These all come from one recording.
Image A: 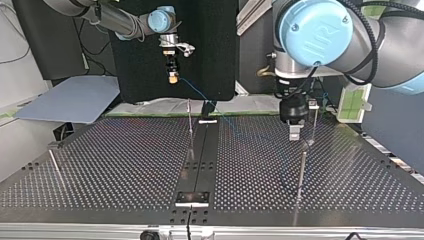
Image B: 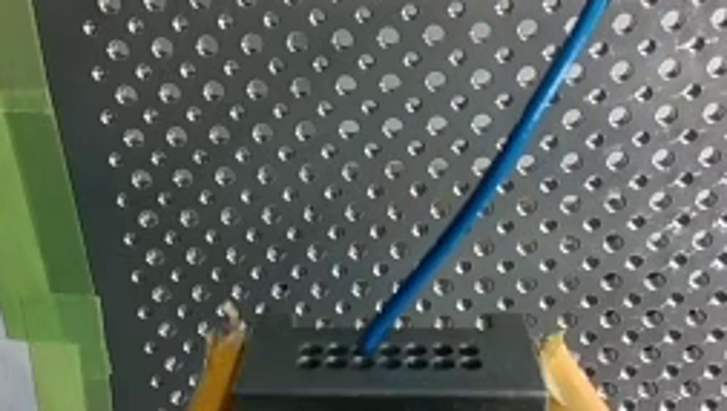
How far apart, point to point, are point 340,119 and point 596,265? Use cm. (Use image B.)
13.9
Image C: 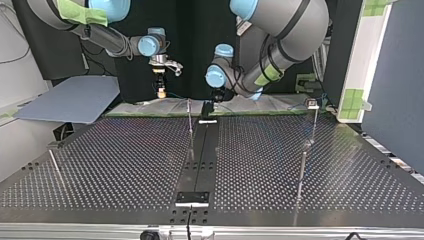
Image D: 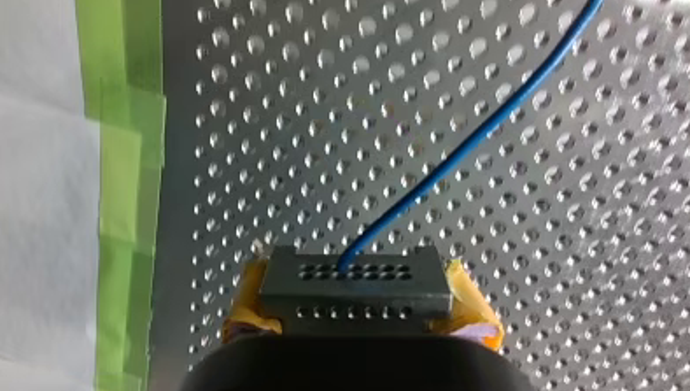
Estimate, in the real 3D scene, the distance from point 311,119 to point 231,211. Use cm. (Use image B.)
6.2
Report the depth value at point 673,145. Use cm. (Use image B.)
38.5
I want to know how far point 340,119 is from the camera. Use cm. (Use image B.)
39.2
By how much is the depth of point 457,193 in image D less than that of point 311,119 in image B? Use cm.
7.4
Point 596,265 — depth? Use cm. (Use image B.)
40.8
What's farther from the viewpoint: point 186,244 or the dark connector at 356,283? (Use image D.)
point 186,244
